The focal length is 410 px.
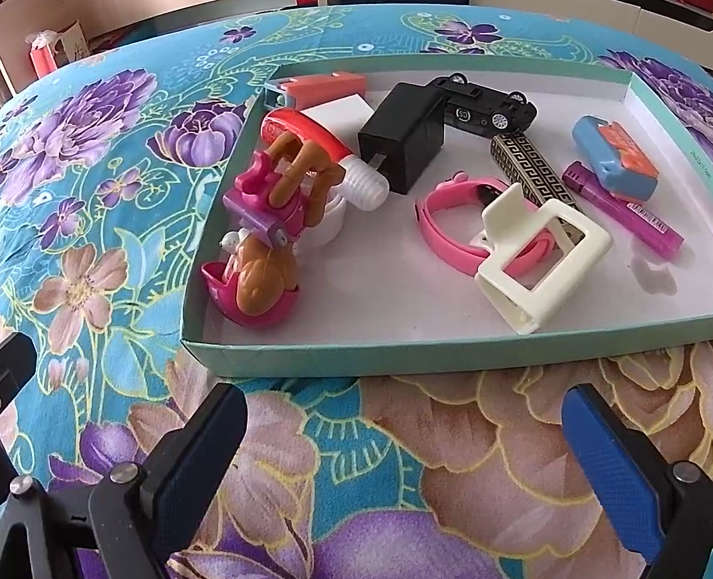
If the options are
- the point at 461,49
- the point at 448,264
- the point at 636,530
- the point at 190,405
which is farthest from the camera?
the point at 461,49

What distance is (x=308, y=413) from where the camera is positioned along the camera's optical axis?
6.13 inches

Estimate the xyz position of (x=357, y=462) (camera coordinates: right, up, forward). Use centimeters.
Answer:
(-0.1, -6.4, 14.1)

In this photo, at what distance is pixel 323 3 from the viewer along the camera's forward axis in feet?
2.822

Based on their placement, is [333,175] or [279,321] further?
[279,321]

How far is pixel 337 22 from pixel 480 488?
430 millimetres

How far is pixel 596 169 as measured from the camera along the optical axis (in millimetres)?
183

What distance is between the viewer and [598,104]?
10.19 inches

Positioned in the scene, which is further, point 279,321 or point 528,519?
point 279,321

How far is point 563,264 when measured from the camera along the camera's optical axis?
5.47 inches

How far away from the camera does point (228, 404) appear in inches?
3.90

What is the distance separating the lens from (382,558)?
0.120m

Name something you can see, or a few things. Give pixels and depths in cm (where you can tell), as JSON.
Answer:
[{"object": "black toy car", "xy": [484, 104], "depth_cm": 22.3}, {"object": "shallow teal box", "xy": [471, 345], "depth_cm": 13.4}, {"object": "pink dog toy", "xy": [261, 277], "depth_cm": 14.7}, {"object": "black charger", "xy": [403, 133], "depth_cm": 18.7}, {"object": "pink watch band", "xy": [451, 223]}, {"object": "purple lighter", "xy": [620, 209], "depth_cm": 18.4}]

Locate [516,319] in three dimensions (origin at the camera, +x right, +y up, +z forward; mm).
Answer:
(63, -12, 152)

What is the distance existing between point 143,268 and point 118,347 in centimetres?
4.9

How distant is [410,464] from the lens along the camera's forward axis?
13.9 cm

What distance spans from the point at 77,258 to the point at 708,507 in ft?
0.994

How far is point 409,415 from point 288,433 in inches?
1.87
